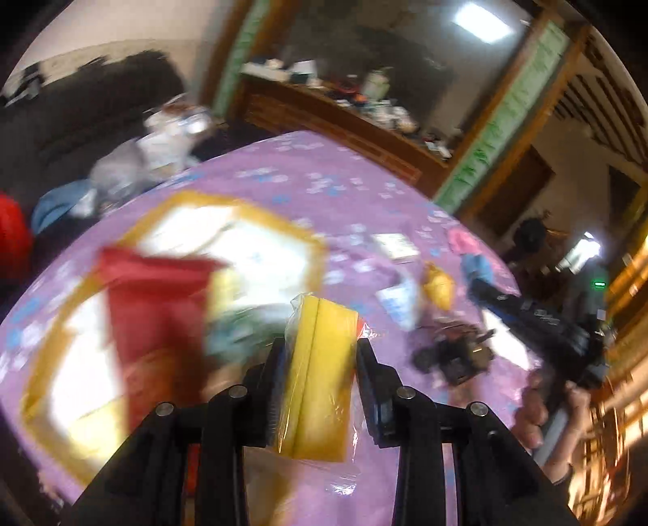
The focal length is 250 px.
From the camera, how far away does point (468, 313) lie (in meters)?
0.404

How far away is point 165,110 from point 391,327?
1232 mm

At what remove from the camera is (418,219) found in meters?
0.573

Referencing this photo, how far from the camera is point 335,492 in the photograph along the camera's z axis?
14.9 cm

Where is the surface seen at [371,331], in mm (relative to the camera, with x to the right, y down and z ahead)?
(61, 61, 285)

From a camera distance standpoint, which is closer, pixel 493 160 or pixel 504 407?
pixel 504 407

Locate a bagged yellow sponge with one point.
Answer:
(320, 372)

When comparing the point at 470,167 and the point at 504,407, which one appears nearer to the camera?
the point at 504,407

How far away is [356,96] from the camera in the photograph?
1002mm

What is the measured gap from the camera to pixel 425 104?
1.008m

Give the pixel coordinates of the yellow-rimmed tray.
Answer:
(259, 215)

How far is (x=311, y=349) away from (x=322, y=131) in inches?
49.35

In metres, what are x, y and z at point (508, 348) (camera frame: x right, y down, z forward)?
(0.394, 0.145, 0.397)

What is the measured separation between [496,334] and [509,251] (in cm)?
330.5

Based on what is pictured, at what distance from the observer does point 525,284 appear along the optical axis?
7.918 feet

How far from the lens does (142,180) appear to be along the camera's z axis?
631 millimetres

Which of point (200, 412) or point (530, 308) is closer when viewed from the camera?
point (200, 412)

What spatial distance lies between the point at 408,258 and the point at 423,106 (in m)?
1.159

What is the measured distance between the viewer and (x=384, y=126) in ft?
3.331
